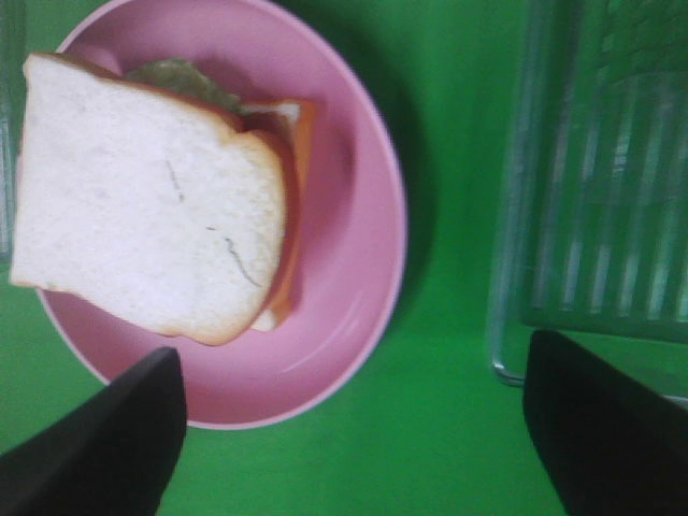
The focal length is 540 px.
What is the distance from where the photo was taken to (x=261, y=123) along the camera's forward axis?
22.9 cm

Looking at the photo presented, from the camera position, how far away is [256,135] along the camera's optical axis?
0.21 meters

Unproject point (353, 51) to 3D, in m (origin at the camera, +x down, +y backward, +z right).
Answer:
(-0.084, -0.241, 0.004)

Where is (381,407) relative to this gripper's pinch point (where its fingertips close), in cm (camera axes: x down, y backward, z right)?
(5.5, -15.6, 1.9)

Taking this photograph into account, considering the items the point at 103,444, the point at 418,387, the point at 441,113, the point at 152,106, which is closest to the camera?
the point at 103,444

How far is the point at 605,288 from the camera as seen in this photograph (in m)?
0.23

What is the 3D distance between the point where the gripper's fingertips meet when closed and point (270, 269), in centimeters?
10.5

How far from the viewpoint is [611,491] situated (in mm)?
87

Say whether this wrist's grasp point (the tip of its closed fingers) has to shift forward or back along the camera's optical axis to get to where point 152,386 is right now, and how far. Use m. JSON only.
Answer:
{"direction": "back", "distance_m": 0.018}

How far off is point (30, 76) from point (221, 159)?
87 millimetres

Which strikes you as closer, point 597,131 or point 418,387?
point 597,131

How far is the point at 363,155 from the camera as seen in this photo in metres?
0.24

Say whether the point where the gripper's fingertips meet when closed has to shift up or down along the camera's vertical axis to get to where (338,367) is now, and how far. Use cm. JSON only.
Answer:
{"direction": "down", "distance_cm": 2.8}

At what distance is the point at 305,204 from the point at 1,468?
0.625 feet

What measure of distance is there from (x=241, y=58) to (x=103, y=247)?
10.6cm

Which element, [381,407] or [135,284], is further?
[381,407]

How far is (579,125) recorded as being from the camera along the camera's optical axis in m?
0.22

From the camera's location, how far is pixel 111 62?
0.878 ft

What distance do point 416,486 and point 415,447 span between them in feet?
0.07

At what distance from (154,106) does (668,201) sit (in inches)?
8.09

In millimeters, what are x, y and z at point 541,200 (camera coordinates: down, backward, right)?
(-16, -228, 83)

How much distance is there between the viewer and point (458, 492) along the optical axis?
0.893ft

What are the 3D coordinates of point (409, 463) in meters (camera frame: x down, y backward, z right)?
(0.116, -0.278, 0.034)

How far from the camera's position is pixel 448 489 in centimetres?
27.4

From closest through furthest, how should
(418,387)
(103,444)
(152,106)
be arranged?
(103,444) < (152,106) < (418,387)

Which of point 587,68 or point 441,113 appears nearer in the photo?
point 587,68

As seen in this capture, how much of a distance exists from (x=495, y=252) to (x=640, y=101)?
0.266 ft
